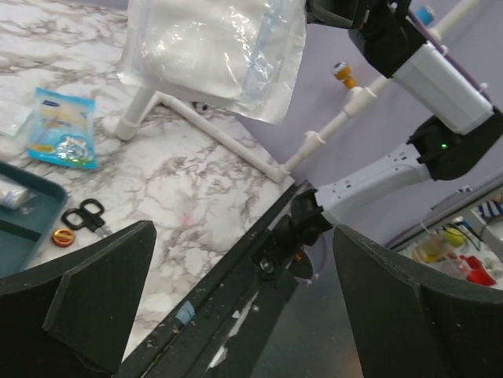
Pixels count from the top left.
- What's the along-axis gap between the gripper tips and the tray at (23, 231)?
- 12.4 cm
- Looking down from my wrist, is the tray off to my left?
- yes
